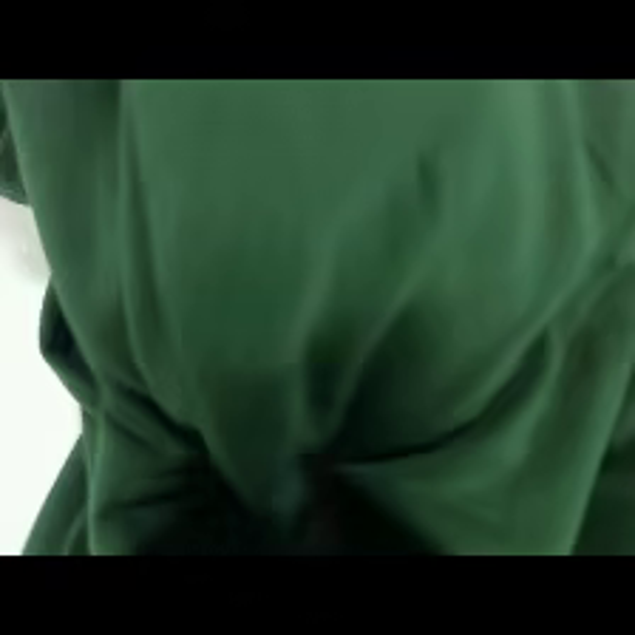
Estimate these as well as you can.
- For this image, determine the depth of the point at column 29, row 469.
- 21.7 centimeters
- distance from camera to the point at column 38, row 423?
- 21.4 centimeters
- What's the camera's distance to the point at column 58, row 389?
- 21.2 centimeters
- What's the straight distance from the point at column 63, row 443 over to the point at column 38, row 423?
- 1.1 centimeters
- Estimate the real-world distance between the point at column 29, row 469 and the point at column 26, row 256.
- 7.0 centimeters
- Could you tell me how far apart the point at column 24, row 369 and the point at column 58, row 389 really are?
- 1.3 centimeters
